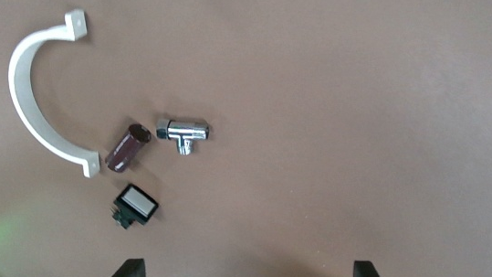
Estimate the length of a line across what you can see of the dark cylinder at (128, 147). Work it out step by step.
True size ≈ 6.6 cm
Edges: (111, 169), (145, 127)
Apparent size = √((145 − 111)² + (169 − 127)²) = 54 px
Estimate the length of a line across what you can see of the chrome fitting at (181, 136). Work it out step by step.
True size ≈ 5.8 cm
Edges: (157, 136), (207, 137)
Apparent size = √((207 − 157)² + (137 − 136)²) = 50 px
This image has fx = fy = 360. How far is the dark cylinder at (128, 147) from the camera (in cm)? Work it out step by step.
Depth = focal length × true size ÷ apparent size = 360 × 6.6 ÷ 54 = 44.0 cm
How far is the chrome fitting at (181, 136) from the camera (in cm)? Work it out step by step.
Depth = focal length × true size ÷ apparent size = 360 × 5.8 ÷ 50 = 41.8 cm
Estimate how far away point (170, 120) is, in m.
0.415
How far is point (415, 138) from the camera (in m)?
0.391
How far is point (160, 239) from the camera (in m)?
0.509
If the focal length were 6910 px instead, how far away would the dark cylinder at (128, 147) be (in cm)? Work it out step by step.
Depth = focal length × true size ÷ apparent size = 6910 × 6.6 ÷ 54 = 844.6 cm
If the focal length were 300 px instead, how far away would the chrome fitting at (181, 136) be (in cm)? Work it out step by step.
Depth = focal length × true size ÷ apparent size = 300 × 5.8 ÷ 50 = 34.8 cm
